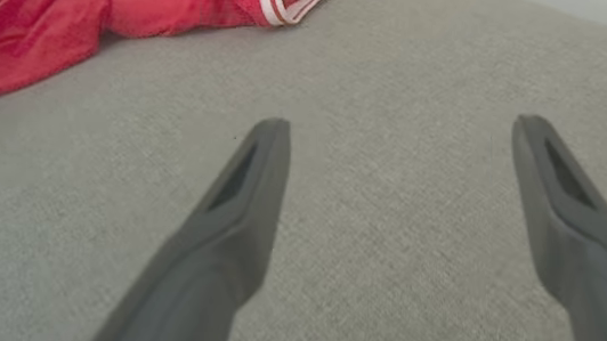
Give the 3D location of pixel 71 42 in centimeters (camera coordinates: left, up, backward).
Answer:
(16.4, 9.3, -43.6)

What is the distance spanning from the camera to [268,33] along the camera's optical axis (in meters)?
0.403

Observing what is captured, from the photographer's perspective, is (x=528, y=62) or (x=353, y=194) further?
(x=528, y=62)

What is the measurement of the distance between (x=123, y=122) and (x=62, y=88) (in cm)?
8.2

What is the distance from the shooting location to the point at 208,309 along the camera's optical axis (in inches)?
3.15

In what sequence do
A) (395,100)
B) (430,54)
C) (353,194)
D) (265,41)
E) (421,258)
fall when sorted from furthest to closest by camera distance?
(265,41)
(430,54)
(395,100)
(353,194)
(421,258)

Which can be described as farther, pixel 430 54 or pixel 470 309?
pixel 430 54

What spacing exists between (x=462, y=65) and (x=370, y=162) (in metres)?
0.101

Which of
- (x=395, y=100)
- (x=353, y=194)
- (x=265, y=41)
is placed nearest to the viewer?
(x=353, y=194)

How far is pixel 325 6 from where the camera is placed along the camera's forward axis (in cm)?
42.6

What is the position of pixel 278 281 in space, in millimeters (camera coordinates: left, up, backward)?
(9, -45, -241)

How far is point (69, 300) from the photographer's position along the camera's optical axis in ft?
0.892

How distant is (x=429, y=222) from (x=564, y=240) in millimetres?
165

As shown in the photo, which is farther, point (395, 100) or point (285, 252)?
point (395, 100)

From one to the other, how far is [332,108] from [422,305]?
0.138 metres

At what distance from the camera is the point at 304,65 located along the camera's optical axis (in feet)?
1.182

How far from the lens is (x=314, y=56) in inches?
14.47

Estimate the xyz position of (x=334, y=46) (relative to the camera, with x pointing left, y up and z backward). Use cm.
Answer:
(-2.1, 8.3, -37.3)

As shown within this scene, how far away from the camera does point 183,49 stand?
1.363 ft

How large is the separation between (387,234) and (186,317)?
0.571 ft

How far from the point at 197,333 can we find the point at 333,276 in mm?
162

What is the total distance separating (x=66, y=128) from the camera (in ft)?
1.222

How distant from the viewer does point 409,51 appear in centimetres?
35.2
